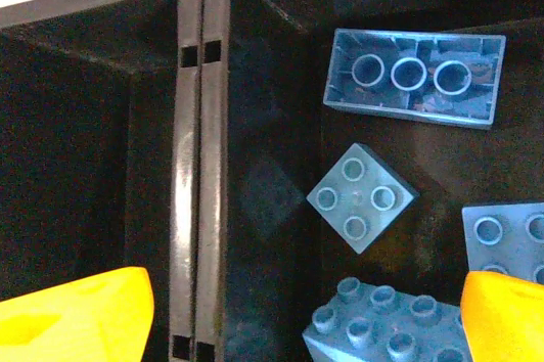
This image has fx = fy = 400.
<question>Would a gripper moving from the blue brick at pixel (519, 240) to the long blue lego at pixel (373, 331) need to go rightward in the frame?</question>
<answer>no</answer>
<question>To close the gap between the blue brick at pixel (519, 240) and the long blue lego at pixel (373, 331) by moving only the long blue lego at pixel (373, 331), which way should the arm slide it in the image, right or left?</question>
<answer>right</answer>
